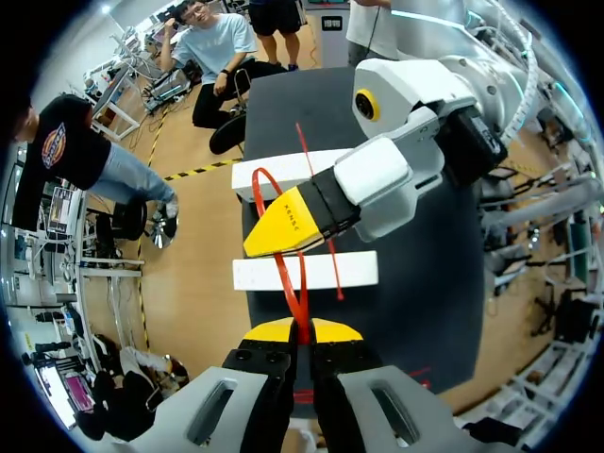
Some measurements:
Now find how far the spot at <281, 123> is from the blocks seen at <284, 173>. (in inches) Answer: 10 inches
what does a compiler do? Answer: it translates source code into a lower-level form, such as machine code, that a computer can run.
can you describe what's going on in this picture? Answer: a gripper with yellow tips is holding a thin red strip in a busy lab or workshop, with another robot arm reaching in close by. two white bars lie on a dark surface below. a few people are sitting or standing around, with lots of equipment in the background.
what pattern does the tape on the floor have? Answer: yellow and black stripes
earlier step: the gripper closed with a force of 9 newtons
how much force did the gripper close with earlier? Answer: it closed with a force of 9 newtons.
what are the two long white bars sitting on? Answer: a dark tabletop
